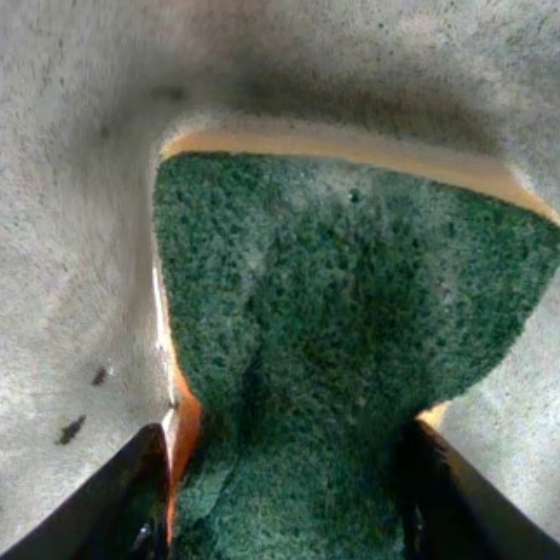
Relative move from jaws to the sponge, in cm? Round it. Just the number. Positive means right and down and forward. (1, -4, 0)
